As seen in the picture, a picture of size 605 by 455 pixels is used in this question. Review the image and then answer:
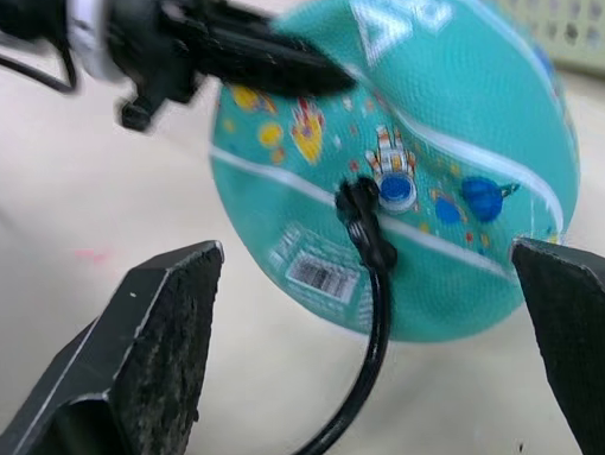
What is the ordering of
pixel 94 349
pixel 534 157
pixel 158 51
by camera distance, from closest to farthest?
1. pixel 94 349
2. pixel 534 157
3. pixel 158 51

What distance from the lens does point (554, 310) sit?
8.2 cm

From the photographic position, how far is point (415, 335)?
0.190m

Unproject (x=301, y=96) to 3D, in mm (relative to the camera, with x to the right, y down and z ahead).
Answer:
(0, -58, 205)

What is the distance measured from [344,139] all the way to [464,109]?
0.054 meters

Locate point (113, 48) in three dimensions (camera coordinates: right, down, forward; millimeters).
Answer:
(-78, -74, 193)

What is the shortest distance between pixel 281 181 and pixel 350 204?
4.3cm

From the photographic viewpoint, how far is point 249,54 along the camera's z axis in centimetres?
19.6

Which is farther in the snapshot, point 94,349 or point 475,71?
point 475,71

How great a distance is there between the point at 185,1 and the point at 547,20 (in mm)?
356

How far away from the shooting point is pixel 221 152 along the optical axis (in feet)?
0.753

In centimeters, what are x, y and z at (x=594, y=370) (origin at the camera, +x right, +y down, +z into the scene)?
(4.6, 2.2, 7.0)

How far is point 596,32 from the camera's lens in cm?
38.6

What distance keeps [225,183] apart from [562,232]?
15.2 centimetres

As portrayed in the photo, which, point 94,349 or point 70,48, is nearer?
point 94,349

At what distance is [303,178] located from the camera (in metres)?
0.210

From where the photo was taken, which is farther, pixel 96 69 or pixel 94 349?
pixel 96 69

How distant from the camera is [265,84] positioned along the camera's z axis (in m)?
0.204

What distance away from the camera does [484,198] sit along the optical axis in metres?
0.157

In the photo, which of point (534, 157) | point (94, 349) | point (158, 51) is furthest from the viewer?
point (158, 51)

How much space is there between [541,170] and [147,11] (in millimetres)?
163

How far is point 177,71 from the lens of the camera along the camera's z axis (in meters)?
0.198

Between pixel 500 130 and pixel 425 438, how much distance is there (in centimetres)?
14.4
